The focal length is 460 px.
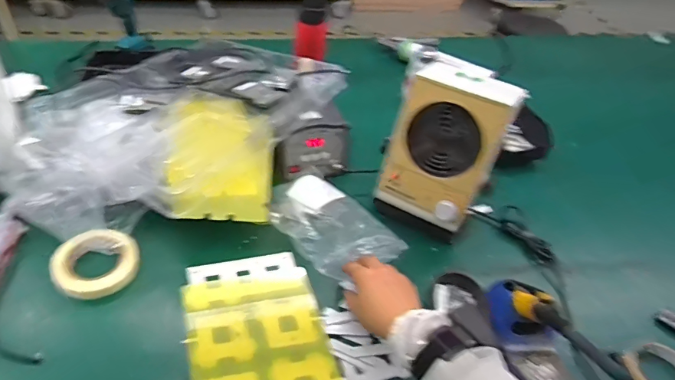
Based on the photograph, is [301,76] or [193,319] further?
[301,76]

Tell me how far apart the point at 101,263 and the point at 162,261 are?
10.0 cm

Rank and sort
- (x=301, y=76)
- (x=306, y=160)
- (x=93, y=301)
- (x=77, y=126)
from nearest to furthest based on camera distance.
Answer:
1. (x=93, y=301)
2. (x=77, y=126)
3. (x=306, y=160)
4. (x=301, y=76)

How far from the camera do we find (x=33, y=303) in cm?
56.7

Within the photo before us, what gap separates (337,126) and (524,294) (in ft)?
1.34

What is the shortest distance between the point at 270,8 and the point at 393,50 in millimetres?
1705

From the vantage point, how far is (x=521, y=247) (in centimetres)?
78.1

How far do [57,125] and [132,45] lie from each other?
45.1 centimetres

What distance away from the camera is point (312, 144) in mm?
820

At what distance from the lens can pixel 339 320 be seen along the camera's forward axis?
2.064ft

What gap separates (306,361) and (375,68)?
35.86 inches

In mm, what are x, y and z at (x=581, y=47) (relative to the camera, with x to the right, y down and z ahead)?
(650, -382, 1361)

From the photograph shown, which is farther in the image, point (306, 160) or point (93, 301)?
point (306, 160)

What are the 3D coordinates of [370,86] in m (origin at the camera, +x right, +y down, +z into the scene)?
(0.079, -0.266, 1.224)

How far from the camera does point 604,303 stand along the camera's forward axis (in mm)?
728

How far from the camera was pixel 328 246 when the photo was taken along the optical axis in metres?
0.64

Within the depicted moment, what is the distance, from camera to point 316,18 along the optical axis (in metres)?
1.00

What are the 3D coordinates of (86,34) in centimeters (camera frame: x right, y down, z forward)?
(-142.0, -88.1, 245.6)

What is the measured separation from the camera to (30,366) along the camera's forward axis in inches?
20.06

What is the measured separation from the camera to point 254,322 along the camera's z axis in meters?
0.46

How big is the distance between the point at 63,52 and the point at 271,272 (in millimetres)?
961

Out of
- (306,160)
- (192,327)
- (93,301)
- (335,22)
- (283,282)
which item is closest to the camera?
(192,327)

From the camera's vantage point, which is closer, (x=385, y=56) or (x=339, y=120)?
(x=339, y=120)
